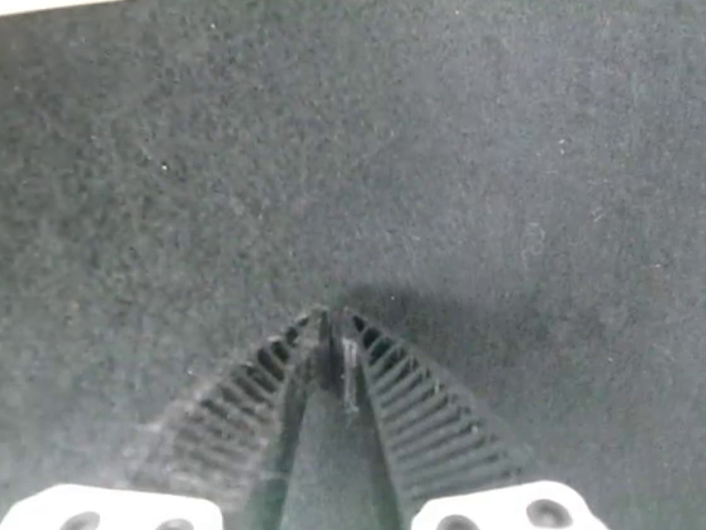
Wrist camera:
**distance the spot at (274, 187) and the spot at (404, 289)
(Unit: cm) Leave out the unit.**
3.9

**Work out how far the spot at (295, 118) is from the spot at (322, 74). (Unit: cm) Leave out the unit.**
1.2

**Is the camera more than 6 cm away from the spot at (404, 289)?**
Yep

